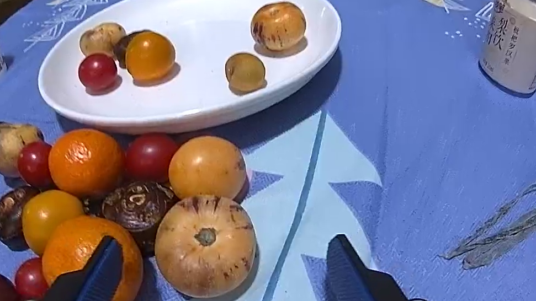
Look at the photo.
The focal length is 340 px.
After rotating this photo by 360 degrees, is the orange fruit located at <84, 157> to the right or left of the speckled tan fruit located at <203, 245>?
Answer:
left
If the speckled tan fruit located at <203, 245> were moved halfway toward the orange fruit located at <84, 157>, would it then be left of the orange fruit located at <84, 157> in the camera's view?
Answer:
no
